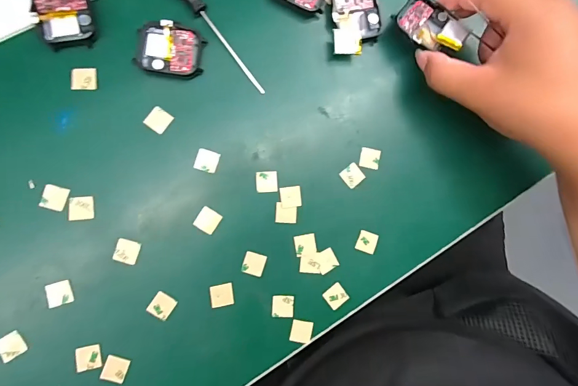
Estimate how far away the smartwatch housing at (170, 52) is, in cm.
25.9
